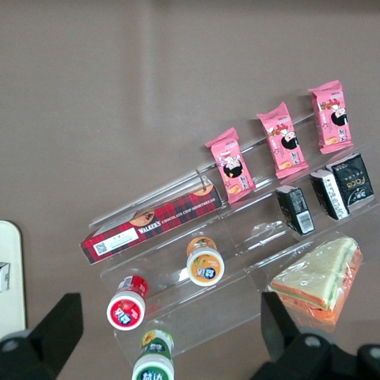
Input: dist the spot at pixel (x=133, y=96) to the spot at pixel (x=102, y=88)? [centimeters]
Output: ~6.0cm
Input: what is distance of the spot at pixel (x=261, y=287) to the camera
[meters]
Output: 0.615m from the camera.
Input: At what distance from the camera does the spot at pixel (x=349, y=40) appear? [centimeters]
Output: I'd say 57.7cm.
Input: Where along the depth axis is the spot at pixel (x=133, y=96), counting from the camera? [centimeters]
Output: I'd say 58.0cm.
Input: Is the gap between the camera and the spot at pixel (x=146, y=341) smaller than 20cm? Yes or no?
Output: No
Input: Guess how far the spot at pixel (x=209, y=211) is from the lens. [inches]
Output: Depth: 19.5in.
